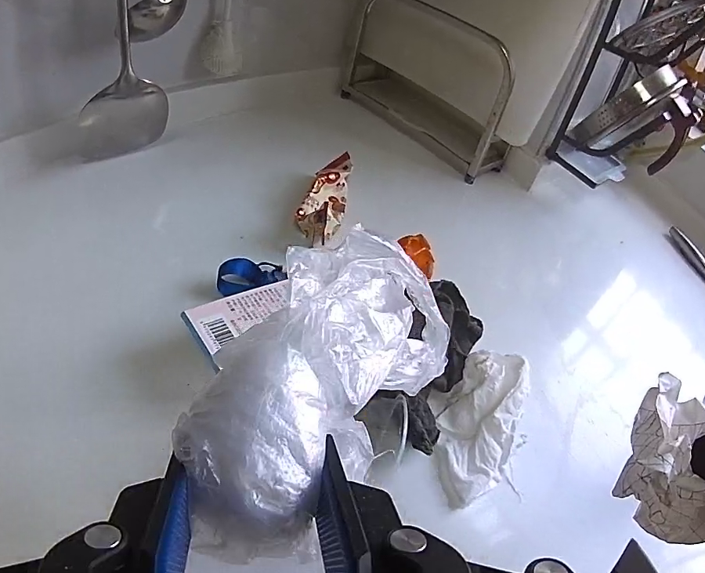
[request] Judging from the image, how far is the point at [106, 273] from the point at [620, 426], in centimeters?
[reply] 44.6cm
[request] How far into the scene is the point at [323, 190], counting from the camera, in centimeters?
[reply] Roughly 43.4cm.
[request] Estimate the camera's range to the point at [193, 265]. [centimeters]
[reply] 35.9cm.
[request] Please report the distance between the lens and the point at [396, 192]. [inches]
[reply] 19.5in, roughly.
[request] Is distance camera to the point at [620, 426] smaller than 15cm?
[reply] no
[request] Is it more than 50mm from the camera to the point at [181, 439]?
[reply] yes
